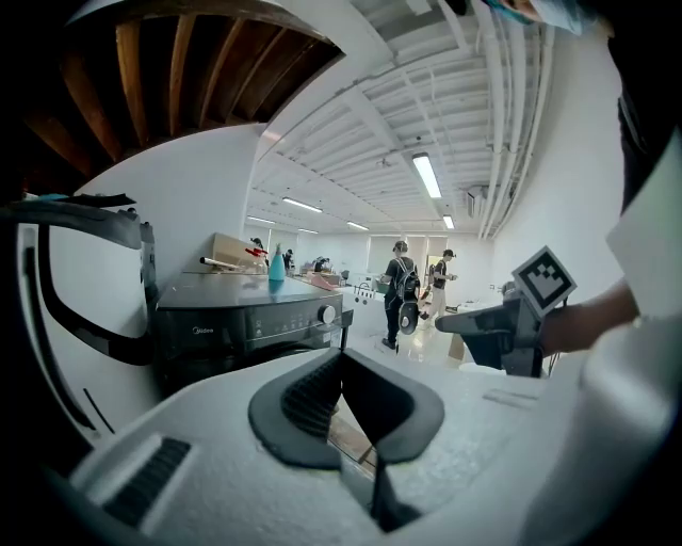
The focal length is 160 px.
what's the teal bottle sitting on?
the dark midea appliance
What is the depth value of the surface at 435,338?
Approx. 270.2 centimeters
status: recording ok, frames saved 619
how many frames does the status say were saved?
it says 619 frames were saved.
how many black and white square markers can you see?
just one
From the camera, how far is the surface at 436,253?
Approx. 470.3 centimeters
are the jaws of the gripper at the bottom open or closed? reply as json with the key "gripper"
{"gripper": "closed"}
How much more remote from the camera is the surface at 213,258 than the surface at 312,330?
Approx. 68.2 centimeters
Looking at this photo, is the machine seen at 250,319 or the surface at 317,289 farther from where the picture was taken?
The surface at 317,289
